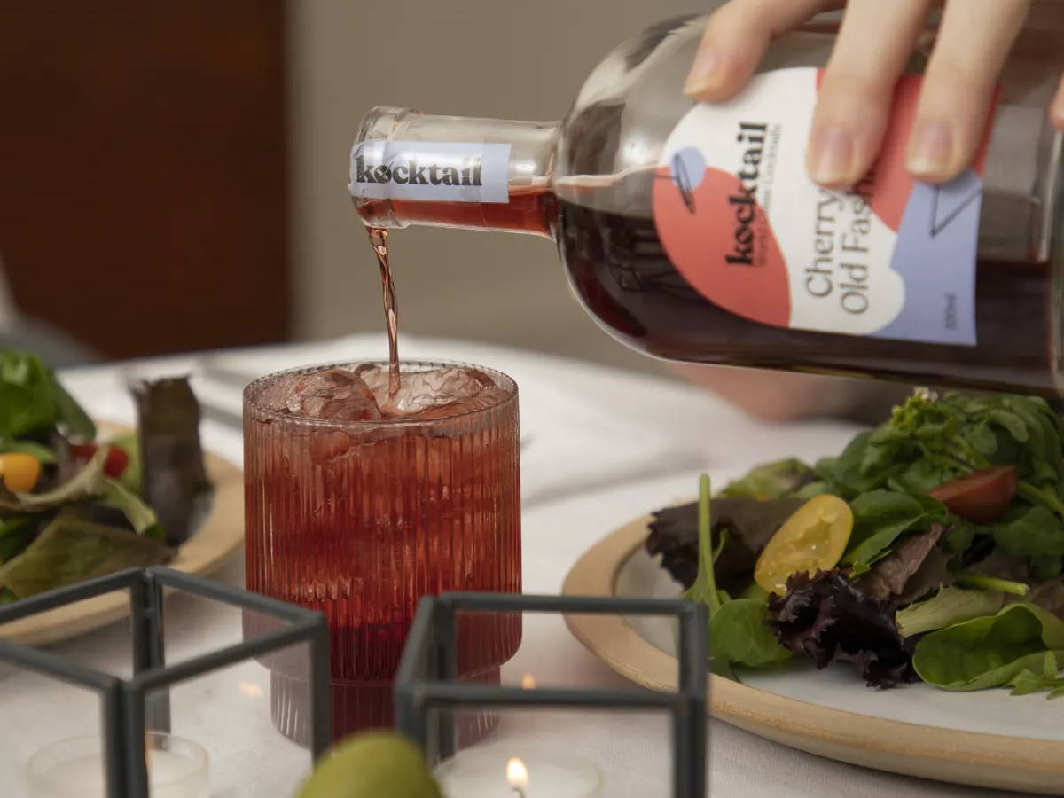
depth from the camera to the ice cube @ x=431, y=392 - 64.1 cm
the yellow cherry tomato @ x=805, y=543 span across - 2.1 cm
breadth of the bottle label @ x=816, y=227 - 9.1 cm
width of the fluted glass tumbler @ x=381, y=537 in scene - 7.8 cm
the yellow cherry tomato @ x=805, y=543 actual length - 3.8 cm
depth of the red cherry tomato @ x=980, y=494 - 70.5 cm
